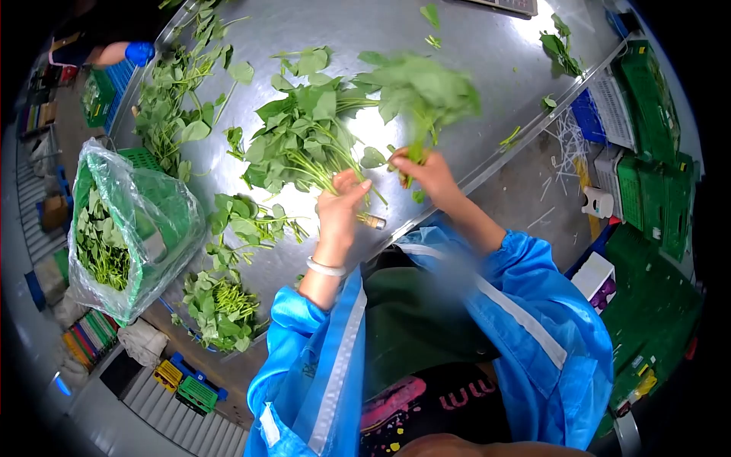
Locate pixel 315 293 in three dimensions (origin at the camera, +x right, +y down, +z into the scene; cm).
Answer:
(-6.1, 9.6, 37.8)

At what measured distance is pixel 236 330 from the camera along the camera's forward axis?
696 millimetres

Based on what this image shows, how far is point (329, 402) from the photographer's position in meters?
0.186

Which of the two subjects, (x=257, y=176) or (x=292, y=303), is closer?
(x=292, y=303)

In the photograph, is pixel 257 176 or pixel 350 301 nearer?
pixel 350 301

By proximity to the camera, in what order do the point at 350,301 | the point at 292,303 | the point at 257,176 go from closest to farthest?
the point at 350,301 < the point at 292,303 < the point at 257,176

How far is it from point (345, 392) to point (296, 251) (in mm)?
480

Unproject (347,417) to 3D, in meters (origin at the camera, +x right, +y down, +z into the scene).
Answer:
(-0.004, 0.170, 0.171)

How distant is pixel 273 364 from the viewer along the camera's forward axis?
1.017 feet

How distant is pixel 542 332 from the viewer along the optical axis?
14.6cm

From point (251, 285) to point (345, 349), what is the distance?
1.899ft

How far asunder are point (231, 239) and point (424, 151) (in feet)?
1.941

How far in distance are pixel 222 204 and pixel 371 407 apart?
639 mm

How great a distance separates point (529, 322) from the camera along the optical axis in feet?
0.530

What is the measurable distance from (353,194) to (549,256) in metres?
0.353

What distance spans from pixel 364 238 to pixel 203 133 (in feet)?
1.829

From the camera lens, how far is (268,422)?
16.3cm

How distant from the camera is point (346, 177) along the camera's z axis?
0.411 meters

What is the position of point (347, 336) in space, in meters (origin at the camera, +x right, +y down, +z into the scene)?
(-0.006, 0.120, 0.259)

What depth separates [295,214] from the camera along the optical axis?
60.4cm

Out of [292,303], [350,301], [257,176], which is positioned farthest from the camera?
[257,176]

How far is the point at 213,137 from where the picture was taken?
553mm
